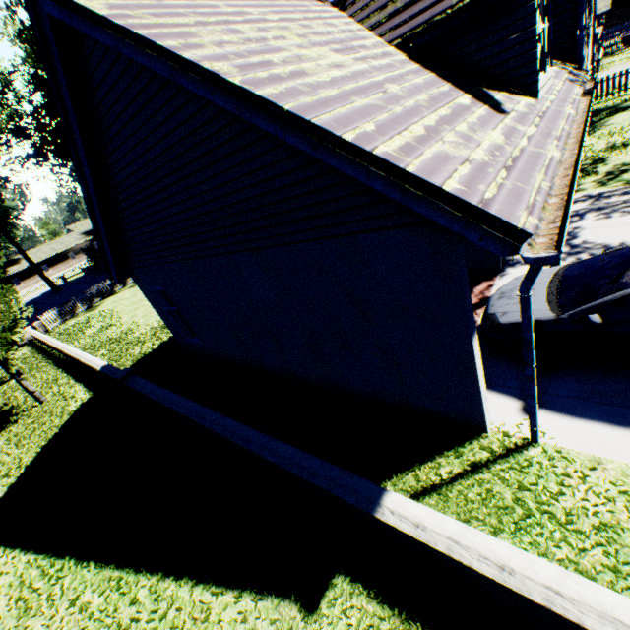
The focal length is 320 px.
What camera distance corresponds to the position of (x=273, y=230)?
16.2ft

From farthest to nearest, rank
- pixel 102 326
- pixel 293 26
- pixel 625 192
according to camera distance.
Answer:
pixel 102 326 > pixel 625 192 > pixel 293 26

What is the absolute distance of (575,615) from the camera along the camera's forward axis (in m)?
2.57

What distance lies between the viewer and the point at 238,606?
4207 millimetres

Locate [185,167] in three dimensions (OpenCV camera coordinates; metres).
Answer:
(-2.15, -2.44, 5.22)

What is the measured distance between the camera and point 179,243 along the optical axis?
684 cm

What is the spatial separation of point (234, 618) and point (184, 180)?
6498 millimetres

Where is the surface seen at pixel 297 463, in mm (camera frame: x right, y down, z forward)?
(-259, 2227, 4734)

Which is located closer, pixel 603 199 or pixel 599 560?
pixel 599 560

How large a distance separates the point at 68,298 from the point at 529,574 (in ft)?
143

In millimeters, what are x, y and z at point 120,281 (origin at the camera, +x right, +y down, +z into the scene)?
(-5902, -1031, 9562)

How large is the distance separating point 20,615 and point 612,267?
36.3 feet

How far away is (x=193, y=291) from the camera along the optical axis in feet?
25.9

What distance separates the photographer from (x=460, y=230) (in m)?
2.90

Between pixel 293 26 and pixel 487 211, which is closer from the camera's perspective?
pixel 487 211

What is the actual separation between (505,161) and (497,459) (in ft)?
12.9

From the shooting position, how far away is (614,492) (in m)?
3.75

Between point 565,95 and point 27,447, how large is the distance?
1648cm

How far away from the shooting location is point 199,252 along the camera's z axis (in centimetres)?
659

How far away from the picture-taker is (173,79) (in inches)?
147

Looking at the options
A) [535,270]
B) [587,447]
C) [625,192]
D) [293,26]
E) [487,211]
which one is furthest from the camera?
[625,192]

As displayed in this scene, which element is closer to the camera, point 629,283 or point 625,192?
point 629,283

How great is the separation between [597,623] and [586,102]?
8695 mm
